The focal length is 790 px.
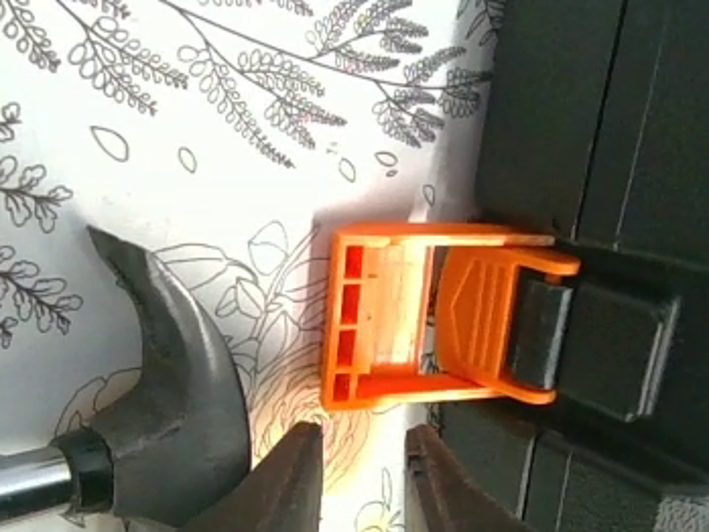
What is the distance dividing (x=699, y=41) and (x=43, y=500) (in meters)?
0.124

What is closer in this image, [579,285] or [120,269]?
[120,269]

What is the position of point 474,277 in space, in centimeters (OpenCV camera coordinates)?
(2.5, 0.2, 16.3)

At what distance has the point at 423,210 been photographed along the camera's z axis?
169mm

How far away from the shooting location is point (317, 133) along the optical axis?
145mm

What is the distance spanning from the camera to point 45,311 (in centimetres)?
11.8

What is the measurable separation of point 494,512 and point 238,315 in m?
0.064

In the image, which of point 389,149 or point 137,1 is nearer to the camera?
point 137,1

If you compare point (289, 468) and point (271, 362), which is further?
point (271, 362)

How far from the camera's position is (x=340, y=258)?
0.483 feet

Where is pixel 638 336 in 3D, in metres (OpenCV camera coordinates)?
(0.053, 0.013, 0.145)

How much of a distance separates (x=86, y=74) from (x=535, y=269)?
0.088 m

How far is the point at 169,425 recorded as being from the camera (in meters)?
0.120

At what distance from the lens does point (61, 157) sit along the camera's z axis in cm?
11.5

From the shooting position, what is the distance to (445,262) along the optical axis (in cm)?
16.9

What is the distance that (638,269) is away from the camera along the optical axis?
145mm

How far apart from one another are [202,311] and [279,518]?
0.038m

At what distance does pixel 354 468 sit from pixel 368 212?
0.060 meters

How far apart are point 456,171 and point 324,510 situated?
8.1 cm

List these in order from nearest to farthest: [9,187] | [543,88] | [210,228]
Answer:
[9,187] < [210,228] < [543,88]

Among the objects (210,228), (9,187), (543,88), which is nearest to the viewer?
(9,187)

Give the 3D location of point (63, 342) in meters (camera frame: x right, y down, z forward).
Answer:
(-0.044, 0.012, 0.122)

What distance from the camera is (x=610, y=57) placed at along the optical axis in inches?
5.61
